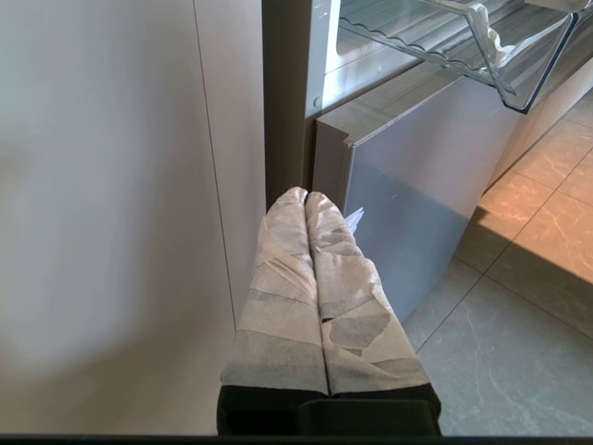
**Question:** Say the depth of the pale-blue bottom panel at (416, 185). (in metres)
**Answer:** Looks like 0.58 metres.

**Question:** Nearer to camera: the point at (112, 211), or the point at (503, 127)?
**Answer:** Looks like the point at (112, 211).

**Question:** How much farther into the scene does the point at (262, 142) lie than the point at (37, 229) in metres?
**Answer:** Something like 0.14 metres.

**Question:** At what distance from the camera does the point at (441, 191) appear in metres?
**Answer:** The camera is 0.70 metres from the point at (441, 191).

**Question:** Checking: how far is the point at (115, 138) from my camera right now in metres?
**Answer:** I'd estimate 0.28 metres.

